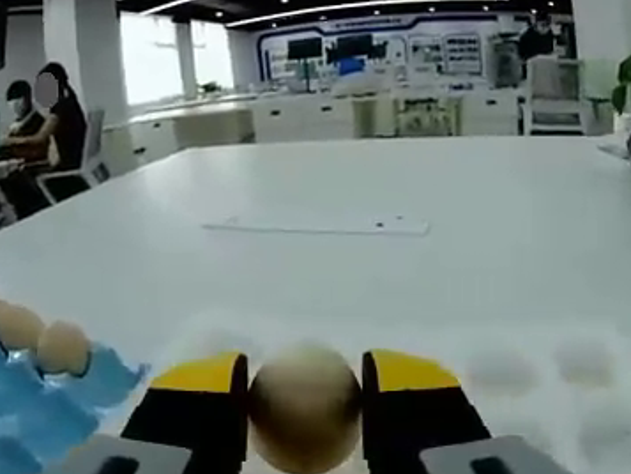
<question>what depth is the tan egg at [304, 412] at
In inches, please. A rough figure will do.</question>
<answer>4</answer>
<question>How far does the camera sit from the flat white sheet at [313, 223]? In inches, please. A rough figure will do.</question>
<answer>19</answer>
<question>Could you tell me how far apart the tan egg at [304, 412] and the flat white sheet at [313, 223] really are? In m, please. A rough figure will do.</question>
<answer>0.39</answer>
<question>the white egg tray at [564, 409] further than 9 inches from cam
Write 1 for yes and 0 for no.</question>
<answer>0</answer>
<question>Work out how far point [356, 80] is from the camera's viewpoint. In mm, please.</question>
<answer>2712</answer>
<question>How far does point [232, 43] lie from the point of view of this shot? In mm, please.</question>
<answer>5234</answer>
